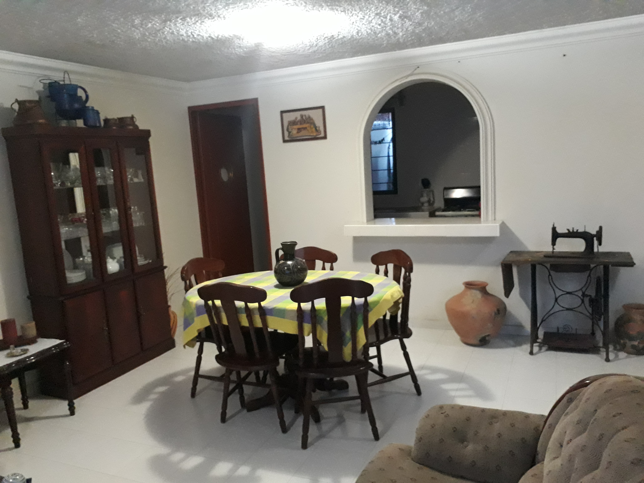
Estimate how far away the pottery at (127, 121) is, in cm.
427.4
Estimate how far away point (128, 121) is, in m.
4.20
